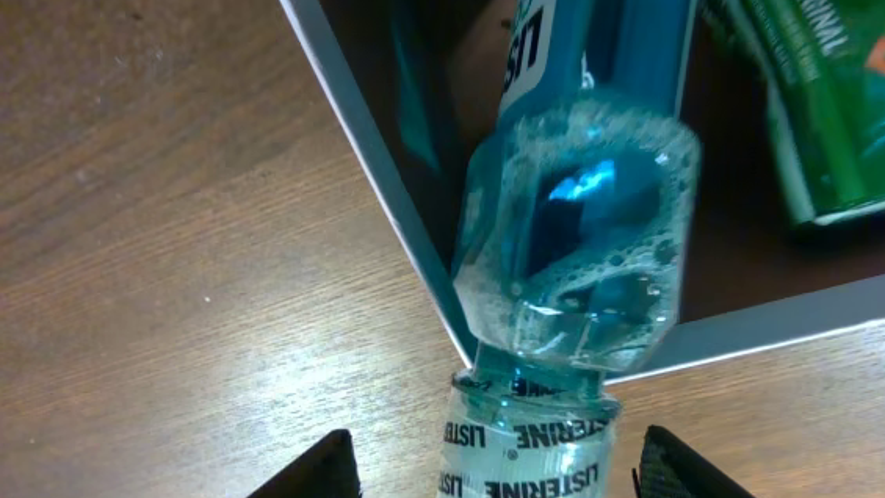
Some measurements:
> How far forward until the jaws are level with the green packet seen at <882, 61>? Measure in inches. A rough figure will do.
2 inches from the fingertips.
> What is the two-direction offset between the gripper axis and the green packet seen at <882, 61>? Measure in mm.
Move 82 millimetres to the right and 66 millimetres up.
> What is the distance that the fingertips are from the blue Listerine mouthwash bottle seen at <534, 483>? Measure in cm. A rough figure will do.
The gap is 1 centimetre.
